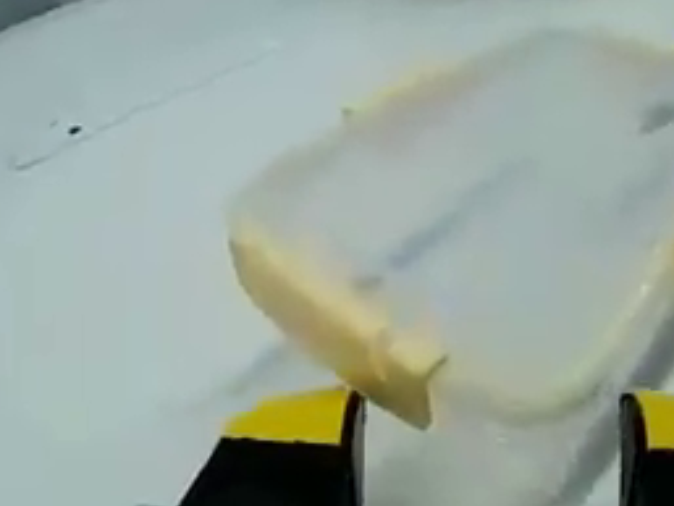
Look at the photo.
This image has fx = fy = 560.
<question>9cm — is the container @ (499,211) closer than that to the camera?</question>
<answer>no</answer>
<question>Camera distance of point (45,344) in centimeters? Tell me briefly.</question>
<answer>Somewhere near 21.8cm.</answer>
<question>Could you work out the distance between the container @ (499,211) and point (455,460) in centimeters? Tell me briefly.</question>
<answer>Looks like 7.7cm.</answer>
